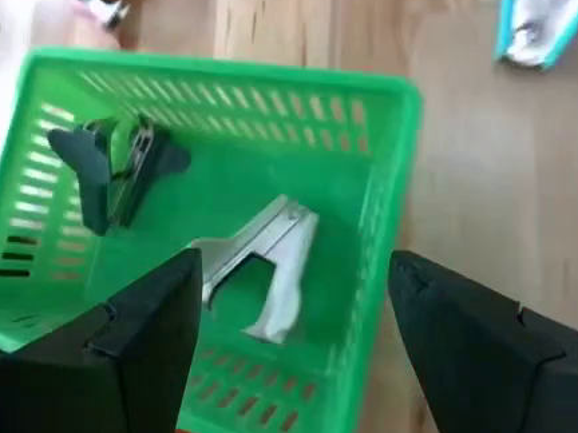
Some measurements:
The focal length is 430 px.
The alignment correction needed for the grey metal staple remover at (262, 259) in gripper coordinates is 9 millimetres to the left and 26 millimetres down.
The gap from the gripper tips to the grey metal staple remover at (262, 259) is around 65 millimetres.
